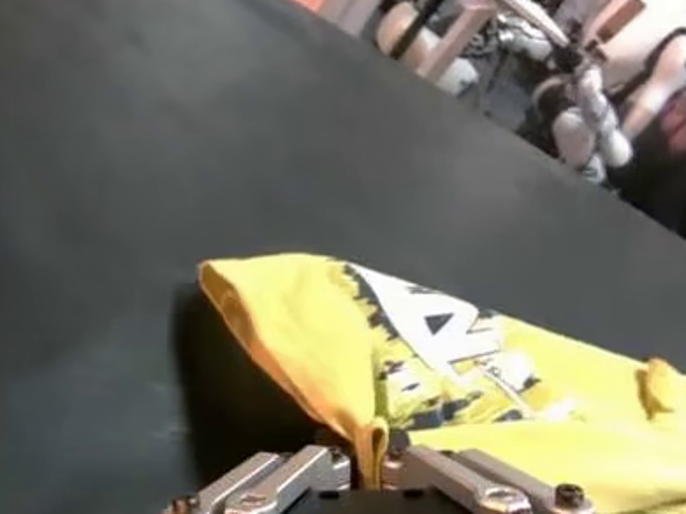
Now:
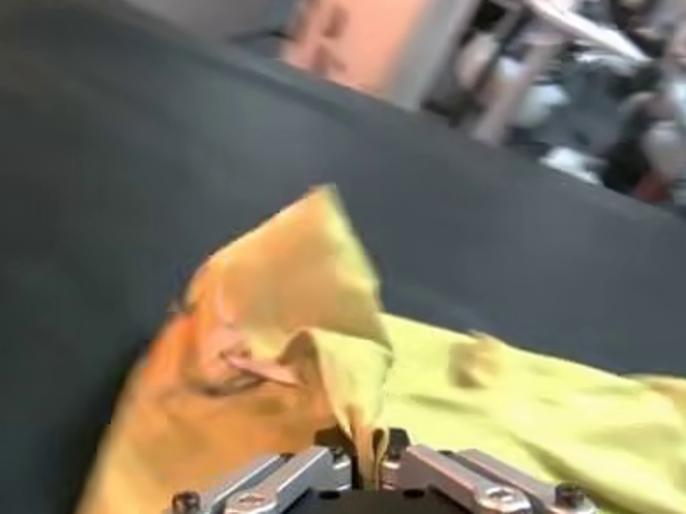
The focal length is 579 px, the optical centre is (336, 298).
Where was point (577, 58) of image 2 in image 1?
[498, 35]
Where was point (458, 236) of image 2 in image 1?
[413, 180]
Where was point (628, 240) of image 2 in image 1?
[570, 207]
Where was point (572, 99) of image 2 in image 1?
[482, 80]
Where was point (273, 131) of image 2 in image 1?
[204, 26]
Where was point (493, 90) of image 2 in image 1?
[413, 57]
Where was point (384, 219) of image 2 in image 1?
[334, 149]
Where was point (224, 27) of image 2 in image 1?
out of view
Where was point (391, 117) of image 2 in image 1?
[338, 40]
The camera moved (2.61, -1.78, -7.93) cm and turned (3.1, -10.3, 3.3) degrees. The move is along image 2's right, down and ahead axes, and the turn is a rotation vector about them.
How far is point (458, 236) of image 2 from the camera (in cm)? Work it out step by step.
Same point in image 1: (413, 180)
Lens distortion: small
Corrected for the turn = (413, 180) rotated by (-3.1, 10.3, -3.3) degrees = (515, 201)
Shift in x = 515 - 458 = 57 px
Pixels from centre = 515 - 336 = 179 px
Depth = (focal length * move right - pixels from centre * move ahead) / shift = (579 * 2.61 - 179 * (-7.93)) / 57 = (1511.19 - (-1419.47)) / 57 = 2930.66 / 57 = 51.4 cm
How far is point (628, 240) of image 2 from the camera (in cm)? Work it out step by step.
Same point in image 1: (570, 207)
Lens distortion: small
Corrected for the turn = (570, 207) rotated by (-3.1, 10.3, -3.3) degrees = (694, 214)
Shift in x = 694 - 628 = 66 px
Pixels from centre = 694 - 336 = 358 px
Depth = (focal length * move right - pixels from centre * move ahead) / shift = (579 * 2.61 - 358 * (-7.93)) / 66 = (1511.19 - (-2838.94)) / 66 = 4350.13 / 66 = 65.9 cm
